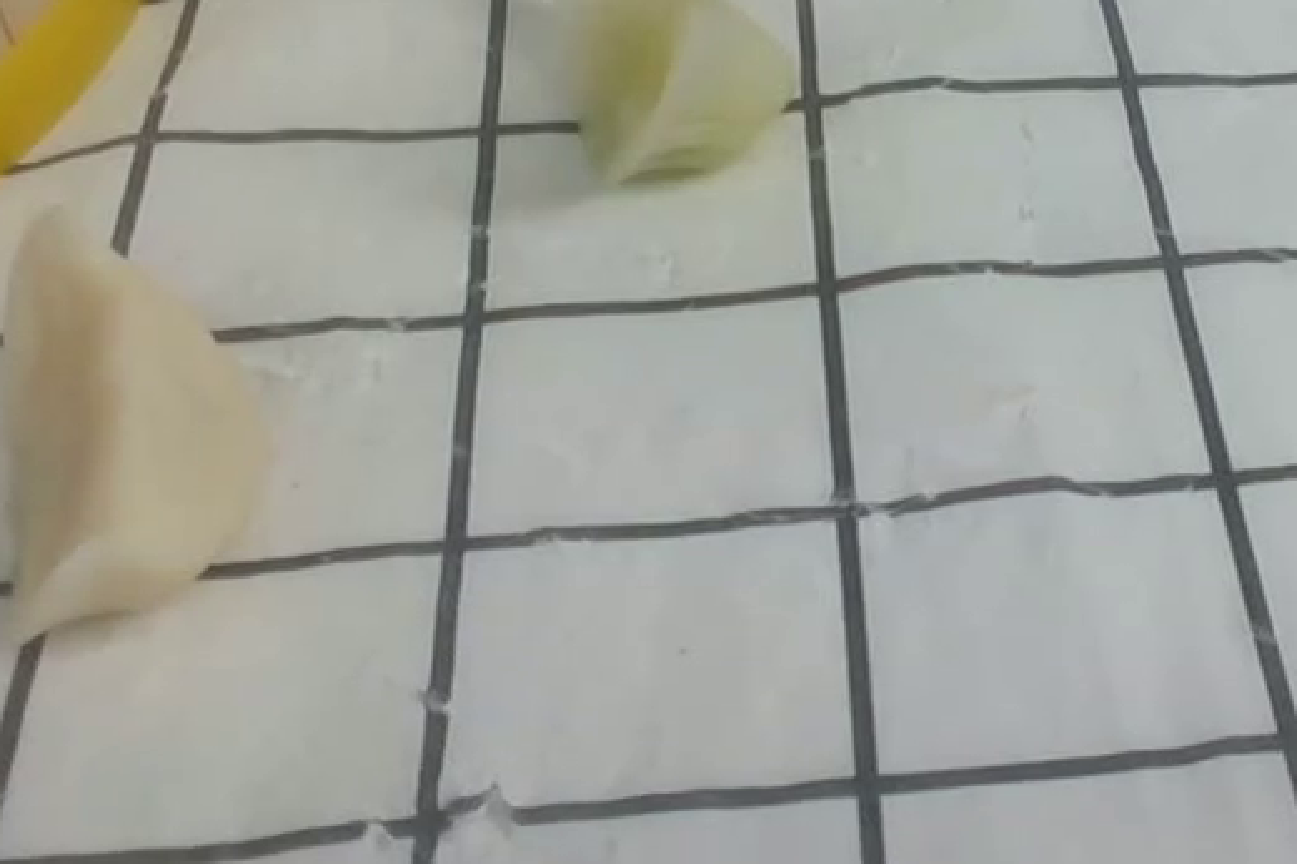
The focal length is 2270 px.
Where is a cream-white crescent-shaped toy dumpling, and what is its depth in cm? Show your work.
Location: (133, 414)
Edges: (7, 425), (260, 418)
Size in pixels = √((260 − 7)² + (425 − 418)²) = 253 px
Physical size ≈ 3.0 cm
Depth = focal length × physical size / size in pixels = 2270 × 3.0 / 253 = 26.9 cm
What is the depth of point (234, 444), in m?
0.274
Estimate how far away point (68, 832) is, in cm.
24.9
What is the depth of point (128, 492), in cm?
25.6
